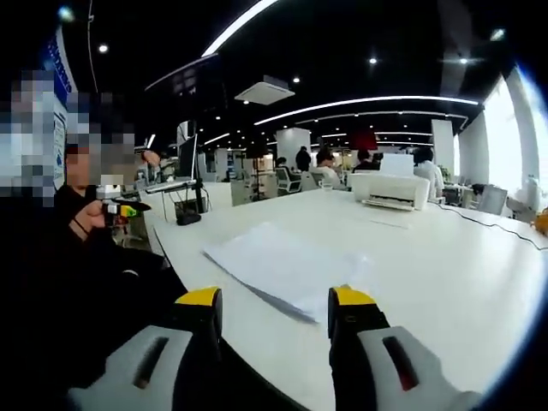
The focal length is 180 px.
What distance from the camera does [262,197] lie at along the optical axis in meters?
4.939

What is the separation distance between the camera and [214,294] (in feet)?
0.310

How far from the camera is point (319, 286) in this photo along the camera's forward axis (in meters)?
0.255

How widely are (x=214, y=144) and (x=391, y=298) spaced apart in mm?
5584

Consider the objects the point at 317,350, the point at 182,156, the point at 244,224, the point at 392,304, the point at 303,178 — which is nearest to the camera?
the point at 317,350

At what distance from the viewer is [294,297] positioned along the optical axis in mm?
235

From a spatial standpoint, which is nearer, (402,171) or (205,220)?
(205,220)

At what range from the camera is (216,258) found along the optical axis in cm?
35.5

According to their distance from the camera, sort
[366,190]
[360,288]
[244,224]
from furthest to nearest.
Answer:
[366,190], [244,224], [360,288]

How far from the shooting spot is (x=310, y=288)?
25.2 cm

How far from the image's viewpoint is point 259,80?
2587 mm

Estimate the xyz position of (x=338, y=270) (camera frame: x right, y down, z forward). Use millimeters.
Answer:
(115, 111, 296)

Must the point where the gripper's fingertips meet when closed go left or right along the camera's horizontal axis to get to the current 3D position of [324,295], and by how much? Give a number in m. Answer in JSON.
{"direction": "right", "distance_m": 0.061}

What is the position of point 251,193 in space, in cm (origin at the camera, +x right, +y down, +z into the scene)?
(-66.1, -43.9, 514.3)

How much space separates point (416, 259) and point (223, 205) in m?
2.205

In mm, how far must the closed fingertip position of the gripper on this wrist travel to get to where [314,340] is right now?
100

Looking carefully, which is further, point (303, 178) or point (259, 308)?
point (303, 178)

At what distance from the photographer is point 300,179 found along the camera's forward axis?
3987 millimetres

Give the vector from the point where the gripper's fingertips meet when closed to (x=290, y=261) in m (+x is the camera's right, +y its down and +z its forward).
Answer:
(0.020, 0.048, 0.213)

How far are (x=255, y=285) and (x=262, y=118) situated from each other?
5343mm

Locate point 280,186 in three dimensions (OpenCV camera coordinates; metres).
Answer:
(0.140, -0.514, 4.173)

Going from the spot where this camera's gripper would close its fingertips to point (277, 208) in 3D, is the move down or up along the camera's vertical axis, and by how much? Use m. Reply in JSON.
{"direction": "up", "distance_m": 0.055}

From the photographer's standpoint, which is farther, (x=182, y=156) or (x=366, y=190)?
(x=182, y=156)

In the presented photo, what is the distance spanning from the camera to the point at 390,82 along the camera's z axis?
2.435 m

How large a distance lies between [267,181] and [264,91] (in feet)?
7.871

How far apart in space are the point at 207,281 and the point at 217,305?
0.699 ft

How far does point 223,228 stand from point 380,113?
5.367 meters
